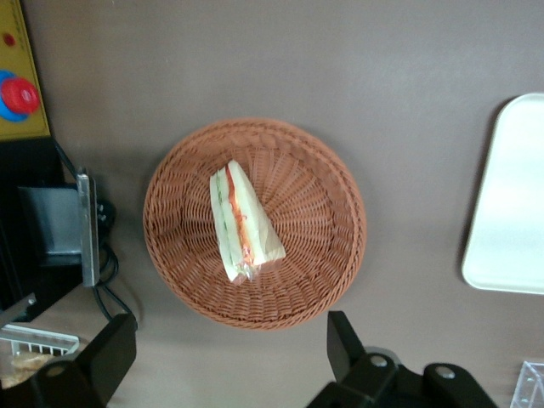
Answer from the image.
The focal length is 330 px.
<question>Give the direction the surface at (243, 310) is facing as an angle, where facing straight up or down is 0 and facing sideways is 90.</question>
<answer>approximately 58 deg</answer>
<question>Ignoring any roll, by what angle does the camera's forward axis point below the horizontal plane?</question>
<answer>approximately 73 deg</answer>
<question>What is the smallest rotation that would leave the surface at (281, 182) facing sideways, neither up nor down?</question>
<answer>approximately 86 deg</answer>
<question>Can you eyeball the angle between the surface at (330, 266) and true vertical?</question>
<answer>approximately 28 deg</answer>
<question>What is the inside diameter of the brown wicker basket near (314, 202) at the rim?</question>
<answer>approximately 27.2 cm</answer>
